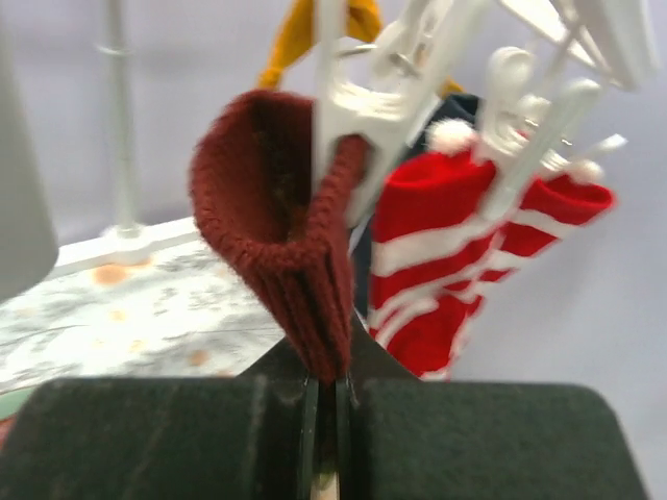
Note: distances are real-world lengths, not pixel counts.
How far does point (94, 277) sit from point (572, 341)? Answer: Roughly 53.3 centimetres.
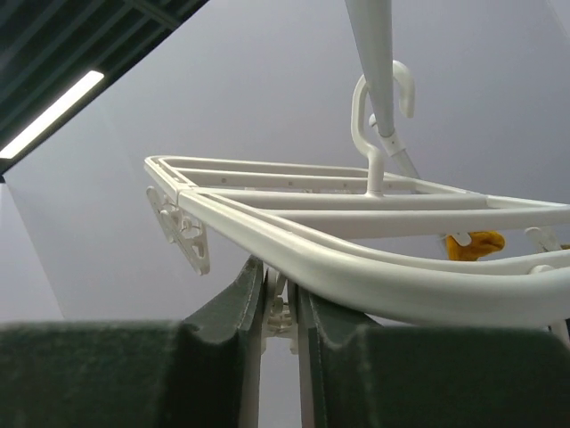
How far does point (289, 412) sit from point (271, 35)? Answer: Roughly 75.1 centimetres.
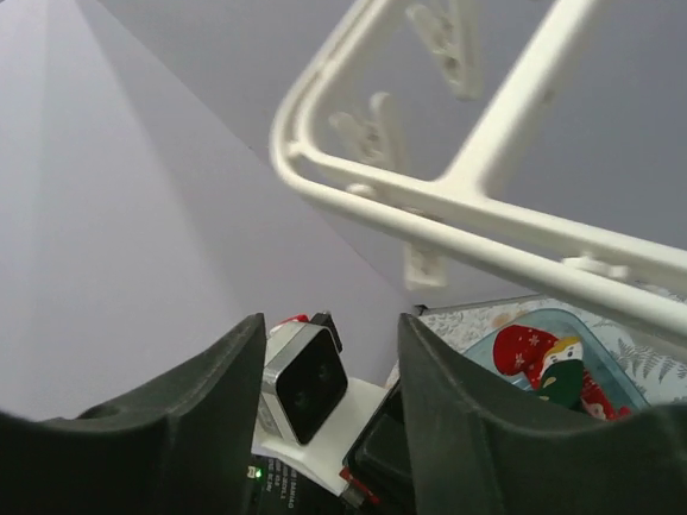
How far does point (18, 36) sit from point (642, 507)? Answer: Roughly 96.4 centimetres.
